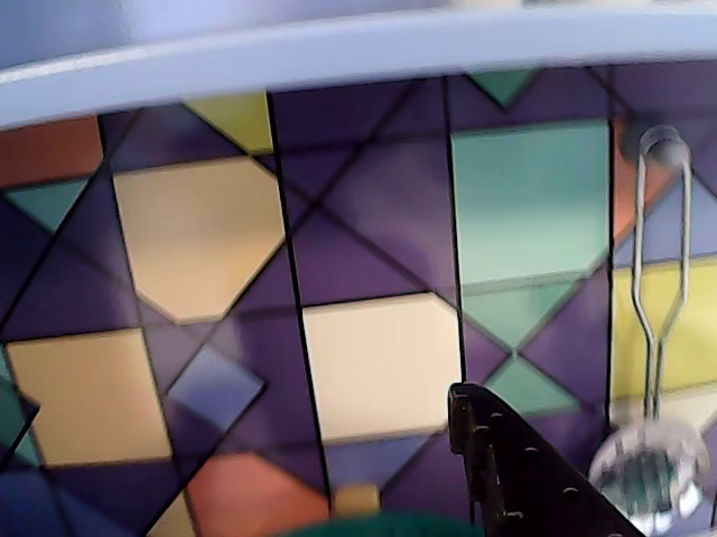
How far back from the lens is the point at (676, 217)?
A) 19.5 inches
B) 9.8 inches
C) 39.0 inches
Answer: B) 9.8 inches
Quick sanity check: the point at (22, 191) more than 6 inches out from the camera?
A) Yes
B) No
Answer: A) Yes
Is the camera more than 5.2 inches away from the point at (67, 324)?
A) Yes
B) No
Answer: A) Yes
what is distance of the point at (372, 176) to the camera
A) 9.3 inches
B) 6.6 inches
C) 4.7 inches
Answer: A) 9.3 inches
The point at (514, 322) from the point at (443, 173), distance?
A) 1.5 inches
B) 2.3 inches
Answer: B) 2.3 inches
